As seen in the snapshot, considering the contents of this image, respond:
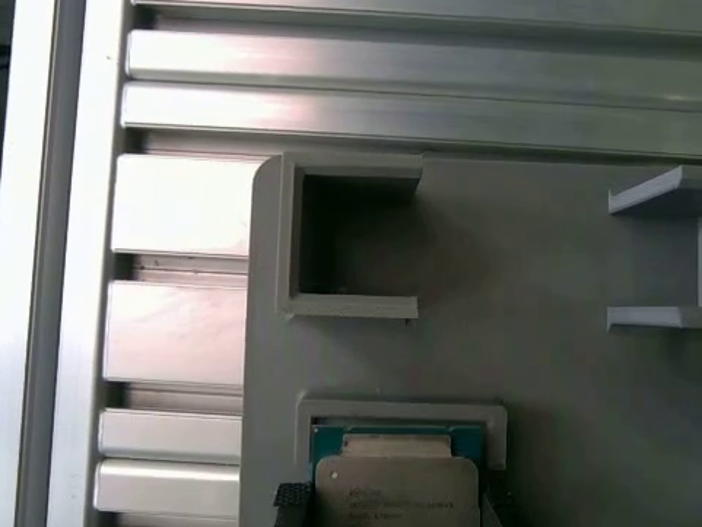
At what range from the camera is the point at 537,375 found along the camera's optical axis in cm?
17.0

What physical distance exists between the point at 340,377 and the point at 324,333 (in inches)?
0.54

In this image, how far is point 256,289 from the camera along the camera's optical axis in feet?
0.57

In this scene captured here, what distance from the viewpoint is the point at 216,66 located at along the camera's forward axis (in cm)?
18.6

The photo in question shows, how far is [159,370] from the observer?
0.591 feet

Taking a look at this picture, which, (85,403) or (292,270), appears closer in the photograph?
(292,270)

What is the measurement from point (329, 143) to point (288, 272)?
6.5cm

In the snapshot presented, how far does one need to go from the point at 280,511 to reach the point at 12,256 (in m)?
0.12

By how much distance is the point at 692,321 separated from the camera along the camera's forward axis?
0.432ft

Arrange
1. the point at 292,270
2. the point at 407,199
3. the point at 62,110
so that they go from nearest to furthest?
the point at 292,270 → the point at 407,199 → the point at 62,110

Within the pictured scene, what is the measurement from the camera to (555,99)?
184 mm

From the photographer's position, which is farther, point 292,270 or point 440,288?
point 440,288

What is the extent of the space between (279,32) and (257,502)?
5.78 inches

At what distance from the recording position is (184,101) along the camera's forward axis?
0.609 feet

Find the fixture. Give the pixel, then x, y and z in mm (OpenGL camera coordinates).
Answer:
(553,403), at (60, -42, -170)

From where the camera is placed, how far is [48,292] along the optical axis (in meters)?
0.18

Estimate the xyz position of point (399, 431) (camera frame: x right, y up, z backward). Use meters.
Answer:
(0.013, -0.045, -0.155)

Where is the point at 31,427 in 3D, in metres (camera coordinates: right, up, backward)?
(-0.100, -0.051, -0.180)
